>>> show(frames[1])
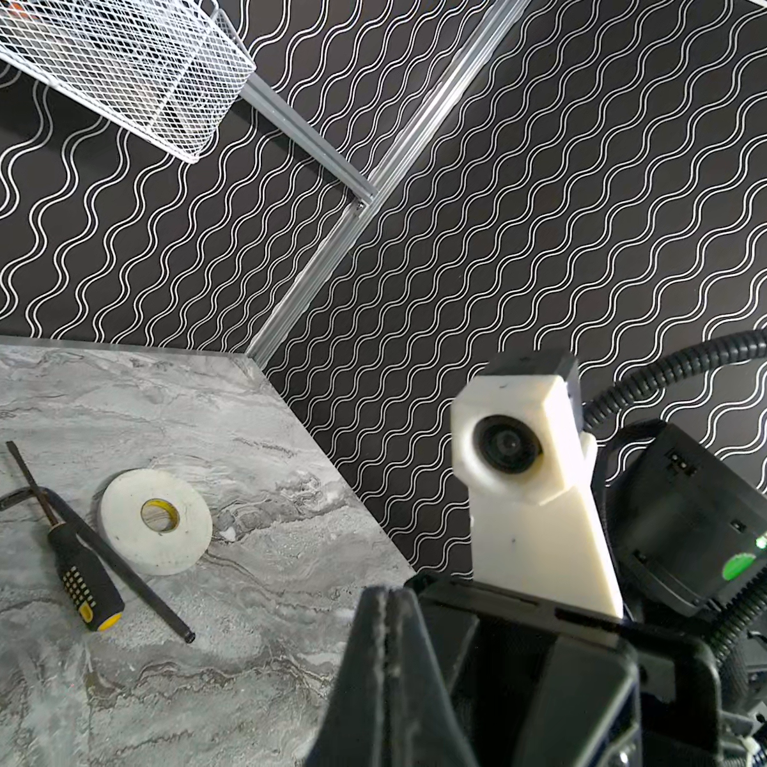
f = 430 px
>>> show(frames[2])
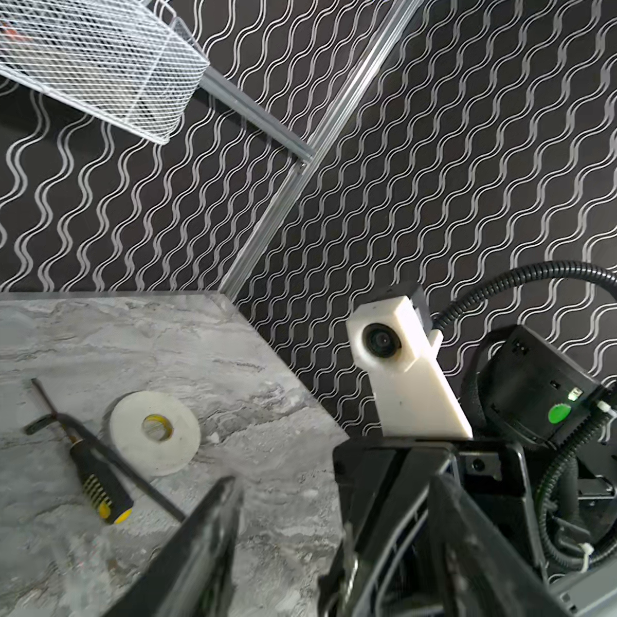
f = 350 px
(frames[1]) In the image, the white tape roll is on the left.
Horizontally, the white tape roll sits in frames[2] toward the left.
